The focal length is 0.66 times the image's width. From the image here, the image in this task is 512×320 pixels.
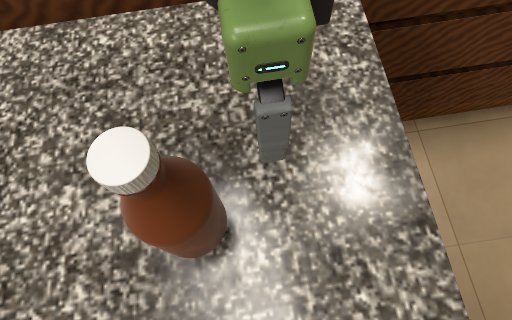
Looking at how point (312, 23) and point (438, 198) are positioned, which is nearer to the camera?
point (312, 23)

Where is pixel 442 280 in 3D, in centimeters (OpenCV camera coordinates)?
(17.1, 11.1, 31.4)

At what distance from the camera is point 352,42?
417mm

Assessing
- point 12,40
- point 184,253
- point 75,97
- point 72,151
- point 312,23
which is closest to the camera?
point 312,23

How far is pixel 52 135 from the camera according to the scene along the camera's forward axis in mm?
389

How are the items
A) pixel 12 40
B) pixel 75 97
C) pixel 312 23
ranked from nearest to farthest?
pixel 312 23 → pixel 75 97 → pixel 12 40

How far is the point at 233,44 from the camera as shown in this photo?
16.8 cm

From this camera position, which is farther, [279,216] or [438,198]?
[438,198]

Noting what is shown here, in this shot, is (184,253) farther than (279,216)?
No

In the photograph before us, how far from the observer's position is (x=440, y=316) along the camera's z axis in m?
0.304

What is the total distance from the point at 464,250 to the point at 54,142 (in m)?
1.295

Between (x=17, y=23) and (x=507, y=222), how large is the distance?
1.548 m

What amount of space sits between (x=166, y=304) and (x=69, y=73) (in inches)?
11.76

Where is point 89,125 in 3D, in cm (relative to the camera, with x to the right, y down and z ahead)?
(-19.0, -3.9, 39.2)

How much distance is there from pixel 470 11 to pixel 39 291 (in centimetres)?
101.8

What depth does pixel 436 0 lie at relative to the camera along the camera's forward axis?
76.4 cm

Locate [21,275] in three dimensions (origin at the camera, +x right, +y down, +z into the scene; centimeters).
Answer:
(-22.8, 11.2, 33.4)

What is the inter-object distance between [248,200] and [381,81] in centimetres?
20.6

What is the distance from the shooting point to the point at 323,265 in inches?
12.76

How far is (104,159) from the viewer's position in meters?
0.177

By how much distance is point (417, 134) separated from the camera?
136.4 cm

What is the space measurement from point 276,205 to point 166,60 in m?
0.225

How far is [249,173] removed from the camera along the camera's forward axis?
0.361 meters
